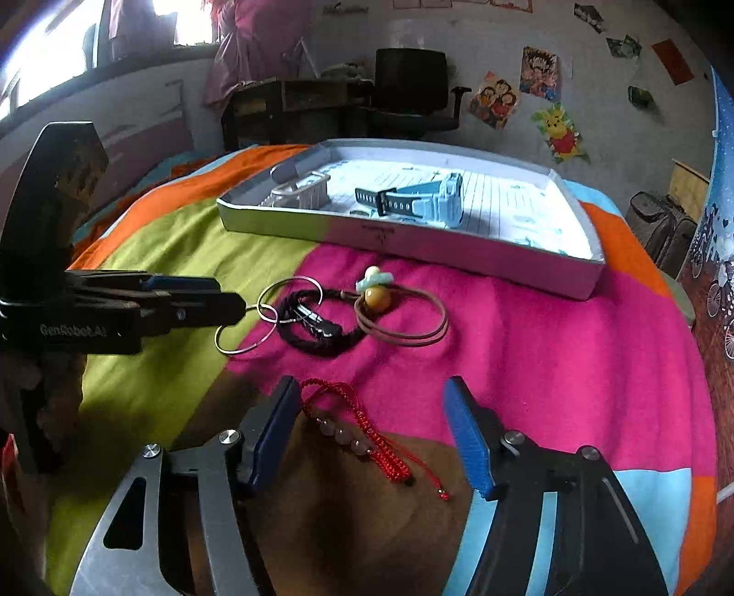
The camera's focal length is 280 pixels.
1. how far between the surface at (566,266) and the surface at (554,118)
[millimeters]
1970 millimetres
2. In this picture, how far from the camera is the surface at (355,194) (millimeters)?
291 millimetres
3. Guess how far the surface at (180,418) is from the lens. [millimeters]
120 millimetres
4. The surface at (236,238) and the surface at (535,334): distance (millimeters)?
265 millimetres
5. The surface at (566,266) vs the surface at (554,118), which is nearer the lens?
the surface at (566,266)
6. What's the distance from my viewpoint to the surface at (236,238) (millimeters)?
249 millimetres
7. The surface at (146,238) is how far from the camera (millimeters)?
224 millimetres
